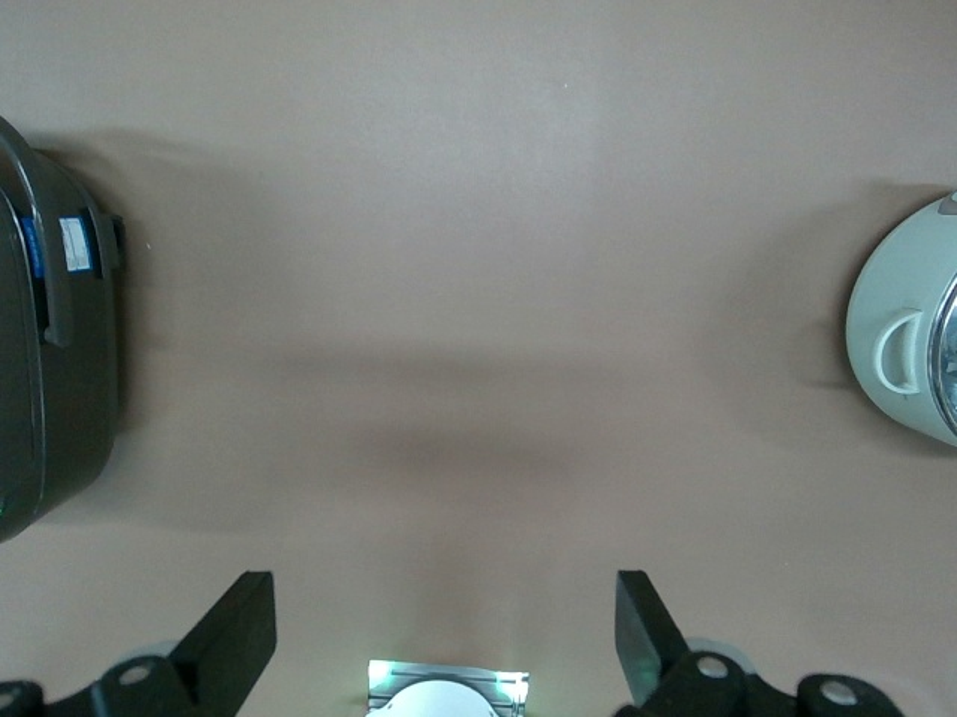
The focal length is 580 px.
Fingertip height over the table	44.5 cm
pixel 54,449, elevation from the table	13.8 cm
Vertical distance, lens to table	59.0 cm
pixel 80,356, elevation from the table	9.8 cm
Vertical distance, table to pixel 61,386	12.5 cm
